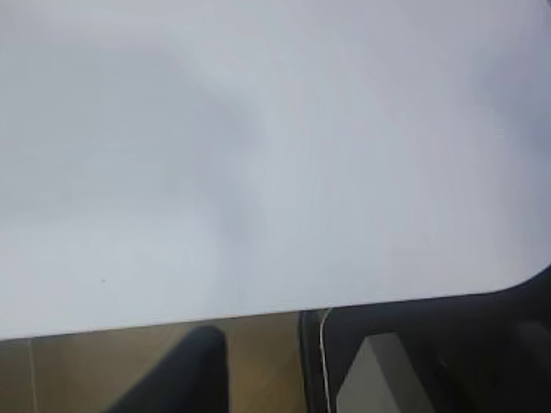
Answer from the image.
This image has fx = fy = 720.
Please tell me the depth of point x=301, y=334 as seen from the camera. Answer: 95.5 centimetres
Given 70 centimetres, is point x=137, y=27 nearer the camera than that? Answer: Yep
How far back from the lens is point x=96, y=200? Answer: 30.0 centimetres
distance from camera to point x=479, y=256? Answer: 30.4 centimetres
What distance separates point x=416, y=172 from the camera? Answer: 30.0 centimetres
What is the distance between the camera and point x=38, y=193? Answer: 30.0 centimetres
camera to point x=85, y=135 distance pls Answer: 29.8 centimetres
